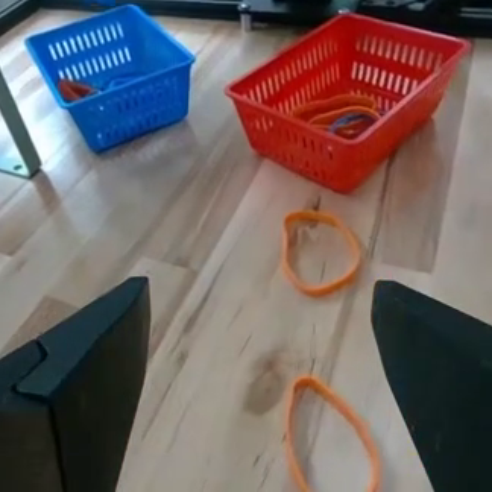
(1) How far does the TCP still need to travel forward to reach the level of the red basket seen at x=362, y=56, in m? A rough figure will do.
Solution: 0.35 m
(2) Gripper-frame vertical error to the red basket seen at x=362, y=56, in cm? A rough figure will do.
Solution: 5 cm up
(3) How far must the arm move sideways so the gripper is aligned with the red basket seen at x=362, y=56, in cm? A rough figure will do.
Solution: 11 cm right
